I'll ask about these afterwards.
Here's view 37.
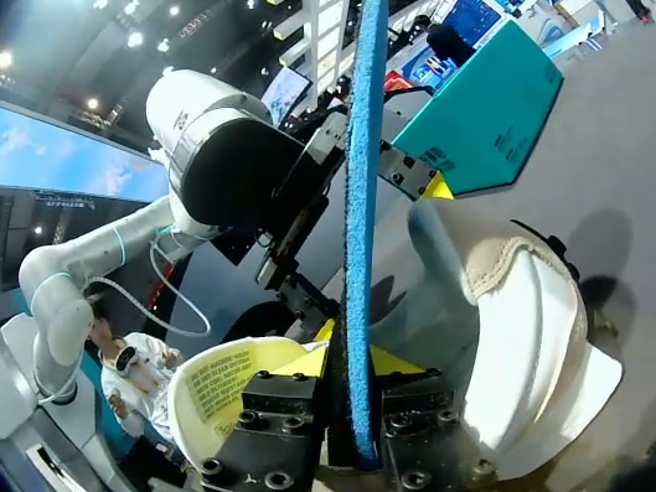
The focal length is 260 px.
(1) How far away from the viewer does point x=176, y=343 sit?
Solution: That's 2.50 m.
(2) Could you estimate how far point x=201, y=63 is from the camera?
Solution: Estimated at 4.47 m.
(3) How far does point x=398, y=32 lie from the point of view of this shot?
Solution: I'd estimate 5.92 m.
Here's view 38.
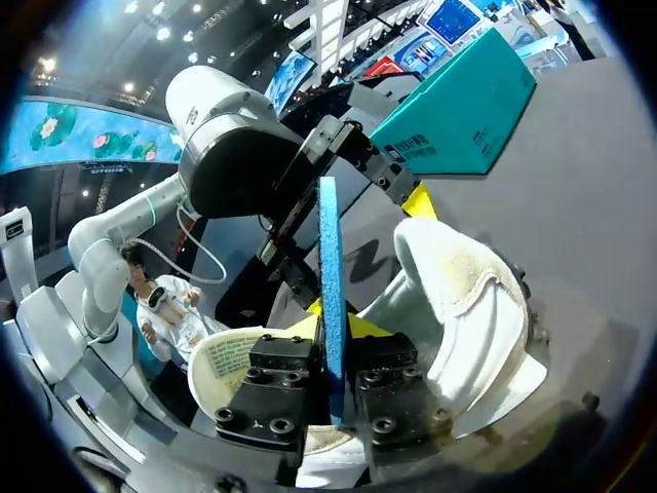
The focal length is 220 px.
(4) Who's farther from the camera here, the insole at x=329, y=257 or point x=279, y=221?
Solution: Point x=279, y=221 is the farther one.
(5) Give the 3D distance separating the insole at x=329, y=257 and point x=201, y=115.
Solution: Estimated: 0.18 m.
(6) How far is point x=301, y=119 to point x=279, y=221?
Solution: Just about 2.65 m.
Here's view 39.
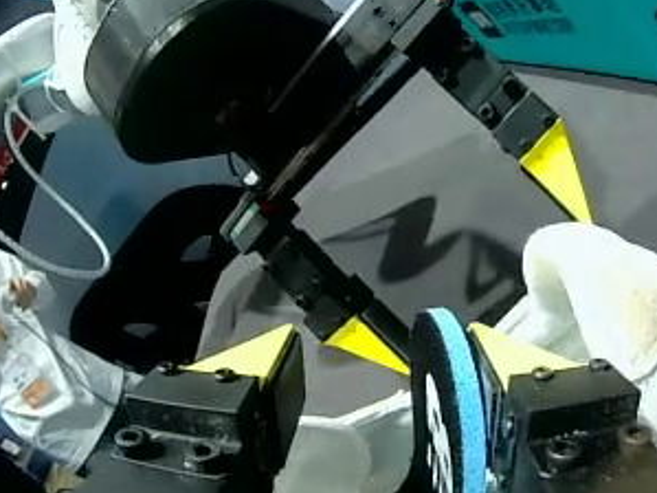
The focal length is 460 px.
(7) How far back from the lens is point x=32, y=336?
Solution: The depth is 1.09 m.
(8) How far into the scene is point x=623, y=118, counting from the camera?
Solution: 0.28 m from the camera.
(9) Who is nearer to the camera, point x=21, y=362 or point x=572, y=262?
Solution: Looks like point x=572, y=262.
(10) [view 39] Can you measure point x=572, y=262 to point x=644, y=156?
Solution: The distance is about 0.20 m.
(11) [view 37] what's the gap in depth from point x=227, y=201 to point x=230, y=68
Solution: Estimated 5.02 m.
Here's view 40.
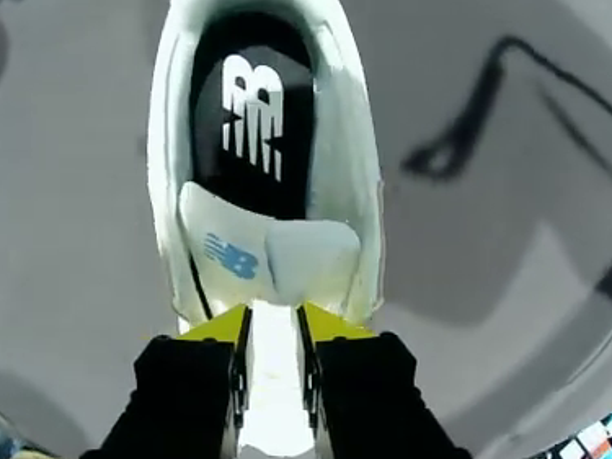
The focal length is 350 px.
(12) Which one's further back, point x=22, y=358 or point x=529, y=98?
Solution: It's point x=22, y=358.
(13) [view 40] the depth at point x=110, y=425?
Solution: Close to 0.26 m.
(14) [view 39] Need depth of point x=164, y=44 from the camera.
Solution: It's roughly 0.11 m from the lens.
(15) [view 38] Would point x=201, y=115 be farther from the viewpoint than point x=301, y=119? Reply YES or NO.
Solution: NO
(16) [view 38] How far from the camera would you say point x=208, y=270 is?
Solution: That's 2.61 m.
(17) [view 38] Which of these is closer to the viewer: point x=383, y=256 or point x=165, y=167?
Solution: That would be point x=383, y=256.
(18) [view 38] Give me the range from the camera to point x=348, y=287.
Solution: 0.38 m, roughly.
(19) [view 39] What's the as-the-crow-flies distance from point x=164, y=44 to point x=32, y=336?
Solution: 1.29 m
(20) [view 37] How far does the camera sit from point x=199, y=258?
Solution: 2.54 m, roughly.
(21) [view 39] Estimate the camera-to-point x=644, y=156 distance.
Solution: 0.24 m or so.
